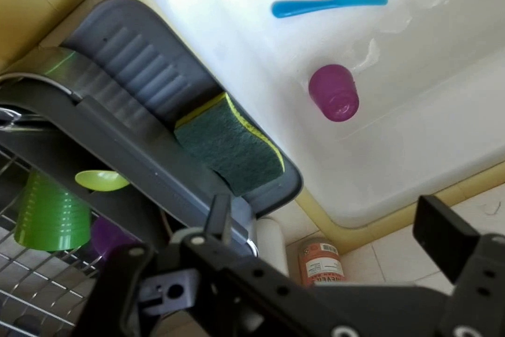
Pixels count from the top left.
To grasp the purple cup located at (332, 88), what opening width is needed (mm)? 66
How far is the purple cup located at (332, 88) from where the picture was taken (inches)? 20.8
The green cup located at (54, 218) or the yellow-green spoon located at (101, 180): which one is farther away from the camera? green cup
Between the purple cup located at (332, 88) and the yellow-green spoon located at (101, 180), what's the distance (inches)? 14.5
